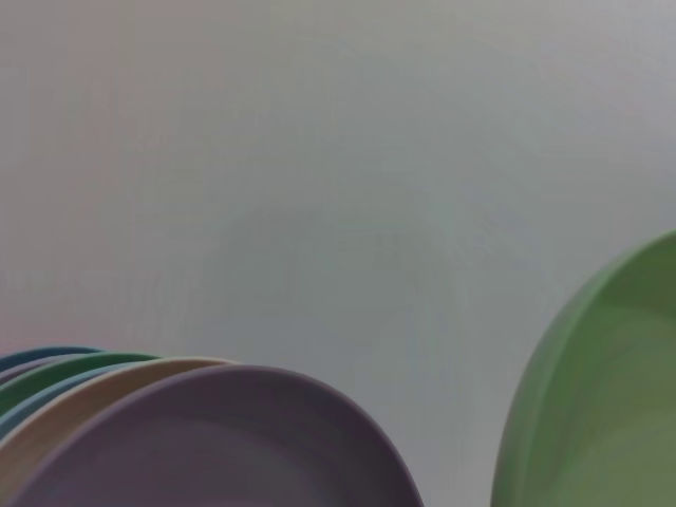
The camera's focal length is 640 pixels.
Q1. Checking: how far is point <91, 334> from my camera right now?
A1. Around 36.4 centimeters.

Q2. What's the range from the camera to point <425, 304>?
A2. It's 41.8 centimeters away.

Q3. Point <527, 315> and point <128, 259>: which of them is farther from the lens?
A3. The farther one is point <527, 315>.

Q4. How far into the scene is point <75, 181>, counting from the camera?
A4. It's 36.7 centimeters away.

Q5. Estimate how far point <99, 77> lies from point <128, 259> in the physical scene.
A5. Around 10.6 centimeters.

